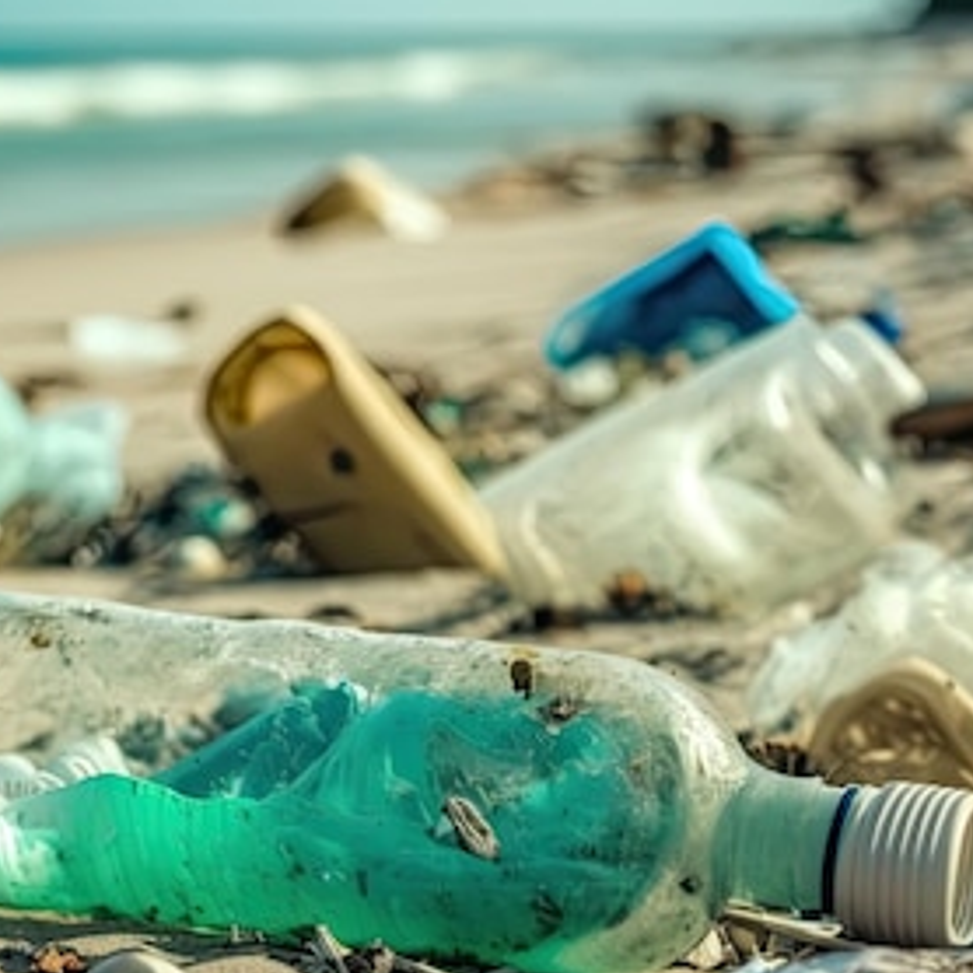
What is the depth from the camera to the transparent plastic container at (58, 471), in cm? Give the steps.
Edges: (95, 399), (42, 562)
Actual size across the line of sight ≈ 32.2 cm
Apparent size = √((95 - 42)² + (562 - 399)²) = 171 px
Focal length ≈ 2690 px
Depth = focal length · actual size / apparent size = 2690 · 32.2 / 171 = 506.5 cm
